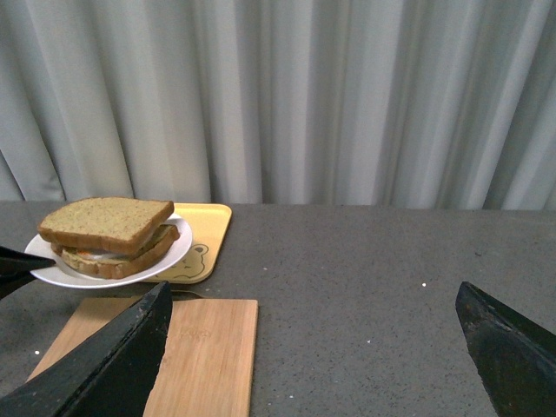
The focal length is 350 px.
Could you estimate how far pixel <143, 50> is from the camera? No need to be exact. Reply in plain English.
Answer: I'd say 569 mm.
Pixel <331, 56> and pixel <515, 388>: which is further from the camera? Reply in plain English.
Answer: Pixel <331, 56> is farther.
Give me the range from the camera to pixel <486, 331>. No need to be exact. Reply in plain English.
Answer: Looks like 86 mm.
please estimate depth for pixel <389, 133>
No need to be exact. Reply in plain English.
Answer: The depth is 661 mm.
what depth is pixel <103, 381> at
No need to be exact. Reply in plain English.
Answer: Estimated at 68 mm.
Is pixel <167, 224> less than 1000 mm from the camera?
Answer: Yes.
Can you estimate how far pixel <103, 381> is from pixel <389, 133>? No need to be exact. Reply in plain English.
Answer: It's about 669 mm.
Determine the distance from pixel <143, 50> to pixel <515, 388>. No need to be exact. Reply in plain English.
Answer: Estimated: 643 mm.
